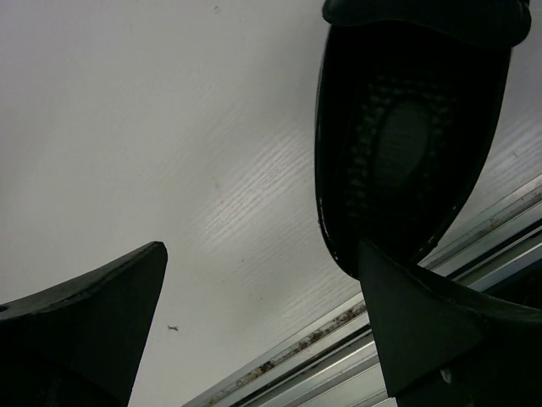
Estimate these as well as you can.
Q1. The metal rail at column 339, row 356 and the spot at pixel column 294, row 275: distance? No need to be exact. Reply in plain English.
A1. Around 0.08 meters.

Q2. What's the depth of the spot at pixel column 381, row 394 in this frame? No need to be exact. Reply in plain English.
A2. Close to 0.27 meters.

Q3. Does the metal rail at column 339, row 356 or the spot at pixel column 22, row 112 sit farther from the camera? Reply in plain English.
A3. Probably the spot at pixel column 22, row 112.

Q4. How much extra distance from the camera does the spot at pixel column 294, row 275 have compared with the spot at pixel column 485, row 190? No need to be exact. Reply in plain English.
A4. Around 0.06 meters deeper.

